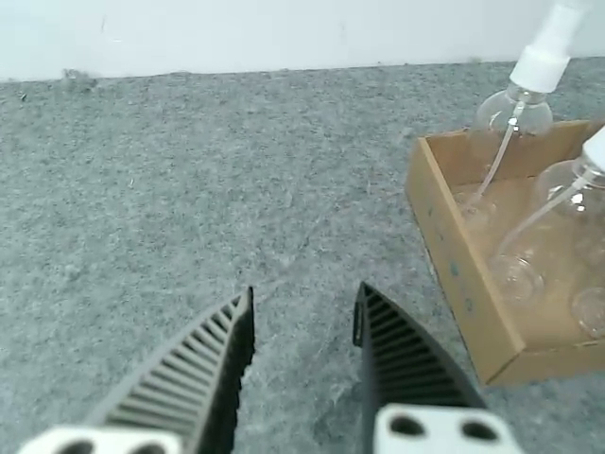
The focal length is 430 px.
- What's the depth of the point at x=389, y=73 in this frame? Report lengths in cm. Format: JSON
- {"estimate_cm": 43.4}
- From where this photo was taken, how far away is the point at x=172, y=75? Report lengths in cm. Format: JSON
- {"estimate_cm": 43.6}
- Report the depth value at the point at x=337, y=338. Report lengths in cm. Format: JSON
- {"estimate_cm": 26.0}
- Work out how far the point at x=255, y=24 is from the point at x=389, y=73. Report lengths in cm. Format: JSON
- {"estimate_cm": 14.5}
- Is the point at x=25, y=85 at a shallower depth than the point at x=335, y=222? Format: JSON
- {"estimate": false}
- So how far away from us is the point at x=255, y=24 in this picture? Report lengths in cm. Format: JSON
- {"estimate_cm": 43.6}
